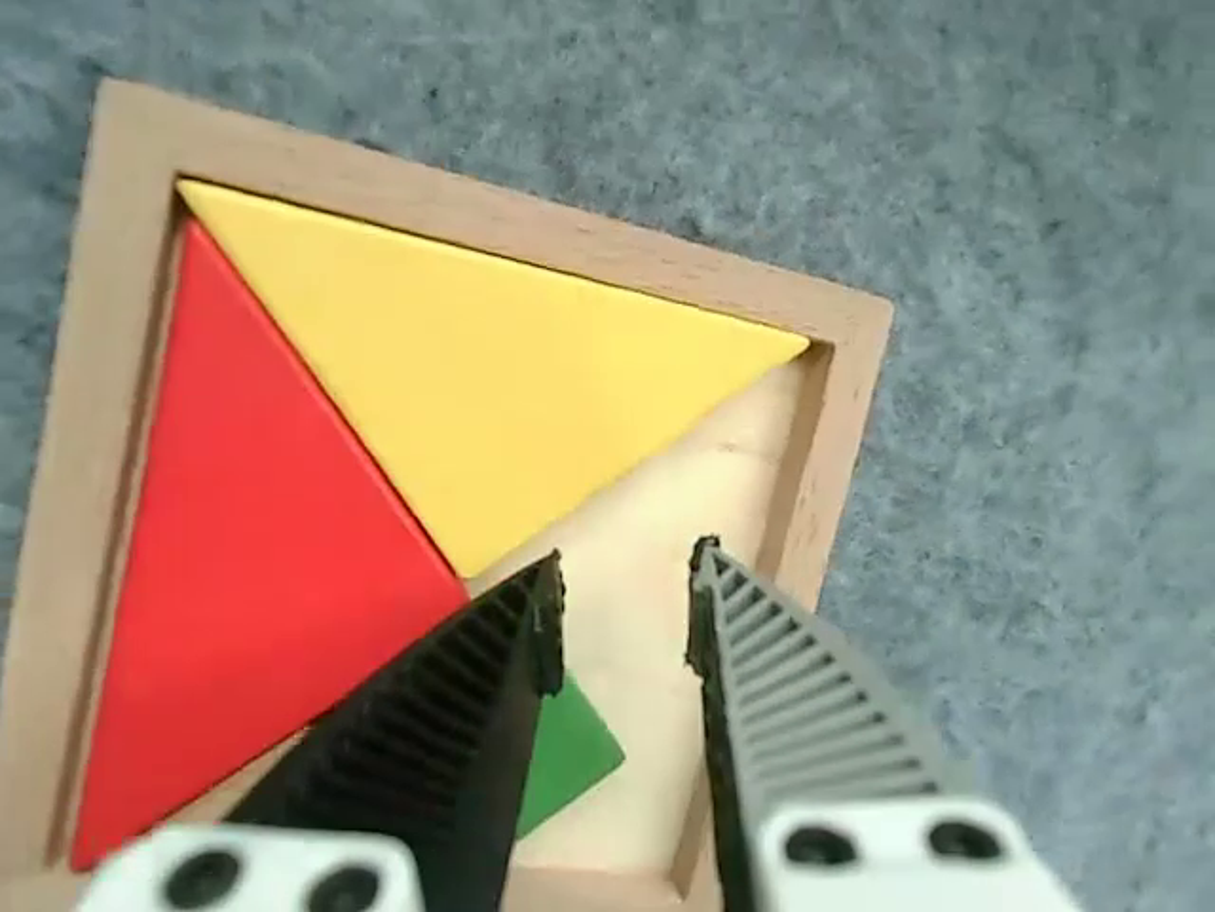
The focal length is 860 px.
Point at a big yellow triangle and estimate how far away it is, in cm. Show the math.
Position in the image: (496, 379)
Opposite edges: (426, 529), (495, 257)
Apparent size = √((495 − 426)² + (529 − 257)²) = 281 px
True size ≈ 4.2 cm
Distance = focal length × true size / apparent size = 860 × 4.2 / 281 = 12.9 cm
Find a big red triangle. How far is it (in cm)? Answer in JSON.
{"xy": [228, 551], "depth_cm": 12.2}
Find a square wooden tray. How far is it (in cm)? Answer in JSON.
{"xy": [845, 411], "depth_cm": 14.8}
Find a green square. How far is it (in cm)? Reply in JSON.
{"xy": [570, 753], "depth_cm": 14.1}
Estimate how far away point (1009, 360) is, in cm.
16.7
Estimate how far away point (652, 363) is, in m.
0.137
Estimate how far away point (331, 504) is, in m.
0.125
